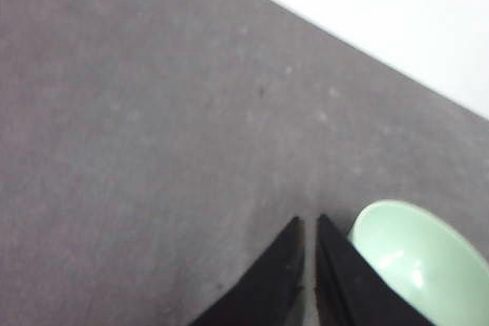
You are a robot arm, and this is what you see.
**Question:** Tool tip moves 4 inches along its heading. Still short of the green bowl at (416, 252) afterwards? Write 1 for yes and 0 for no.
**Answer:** 1

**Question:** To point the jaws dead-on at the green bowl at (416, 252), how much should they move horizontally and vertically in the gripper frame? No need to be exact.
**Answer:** 0.08 metres to the right, then 0.17 metres down.

